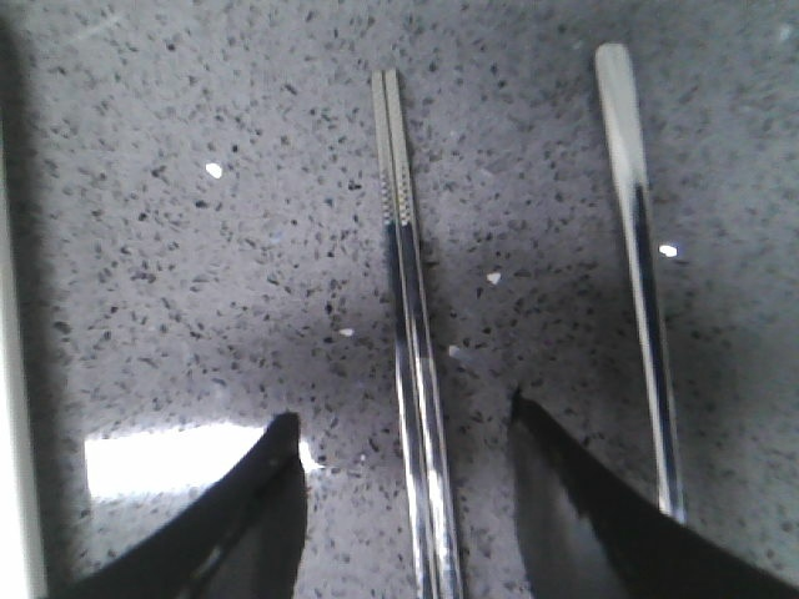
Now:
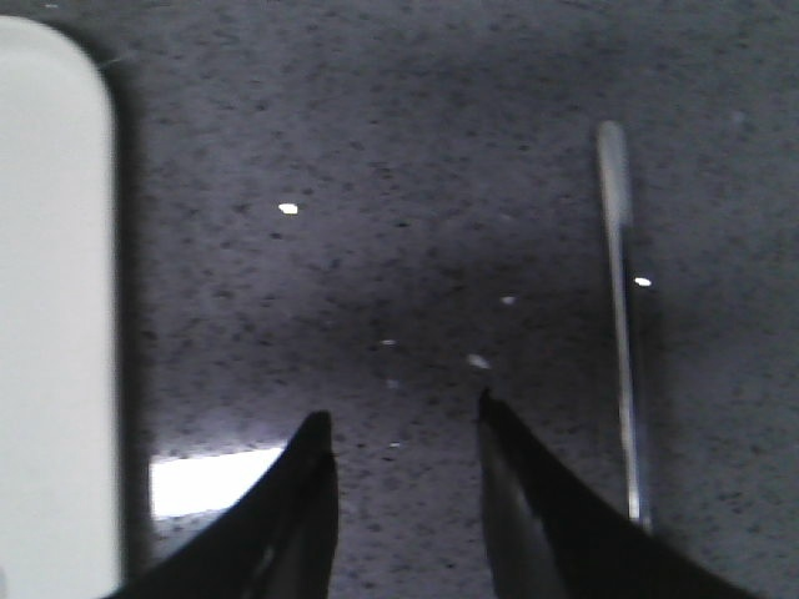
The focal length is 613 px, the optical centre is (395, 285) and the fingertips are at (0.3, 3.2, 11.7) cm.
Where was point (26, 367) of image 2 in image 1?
out of view
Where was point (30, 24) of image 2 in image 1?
out of view
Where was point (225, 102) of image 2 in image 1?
[129, 44]
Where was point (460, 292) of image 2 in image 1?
[432, 269]
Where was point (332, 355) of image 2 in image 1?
[279, 348]
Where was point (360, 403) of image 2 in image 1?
[316, 407]
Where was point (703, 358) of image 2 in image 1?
[754, 349]
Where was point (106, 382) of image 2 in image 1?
[6, 385]
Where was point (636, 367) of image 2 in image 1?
[664, 362]
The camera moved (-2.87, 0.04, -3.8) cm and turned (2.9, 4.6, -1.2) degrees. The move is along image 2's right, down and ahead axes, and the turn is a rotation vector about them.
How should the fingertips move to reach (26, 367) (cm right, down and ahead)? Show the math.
In image 1: out of view, so can't triangulate
Estimated depth ~ 19.1 cm
Right of the camera ~ -11.3 cm
Down from the camera ~ 2.5 cm
From the fingertips = (right, down, depth) - fingertips = (-11.3, 2.5, 19.1) - (0.3, 3.2, 11.7) = (-11.6, -0.7, 7.4) cm
Between the fingers? no
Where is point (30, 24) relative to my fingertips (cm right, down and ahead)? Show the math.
In image 1: out of view, so can't triangulate
Estimated depth ~ 18.1 cm
Right of the camera = (x - centre x) * depth / focal length = (30 - 395) * 18.1 / 613 = -10.8 cm
Down from the camera = (y - centre y) * depth / focal length = (24 - 285) * 18.1 / 613 = -7.7 cm
From the fingertips = (right, down, depth) - fingertips = (-10.8, -7.7, 18.1) - (0.3, 3.2, 11.7) = (-11.1, -10.9, 6.4) cm
Between the fingers? no
